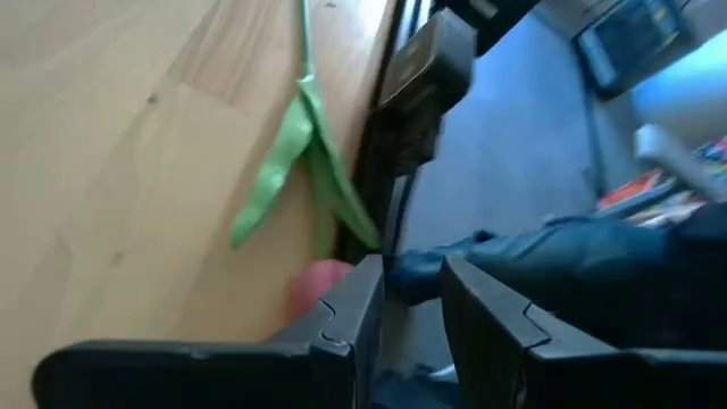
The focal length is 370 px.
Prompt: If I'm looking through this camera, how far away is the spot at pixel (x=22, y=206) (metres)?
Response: About 0.125 metres.

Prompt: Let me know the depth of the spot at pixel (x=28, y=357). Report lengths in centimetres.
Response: Depth: 11.4 centimetres.

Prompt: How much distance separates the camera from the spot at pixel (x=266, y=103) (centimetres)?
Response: The depth is 18.9 centimetres.

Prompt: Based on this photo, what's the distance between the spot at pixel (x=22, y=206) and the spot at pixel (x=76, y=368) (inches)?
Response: Close to 5.0 inches.

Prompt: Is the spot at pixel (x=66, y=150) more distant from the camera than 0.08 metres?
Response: yes

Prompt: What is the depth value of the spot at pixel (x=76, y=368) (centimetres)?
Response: Its depth is about 3.7 centimetres.

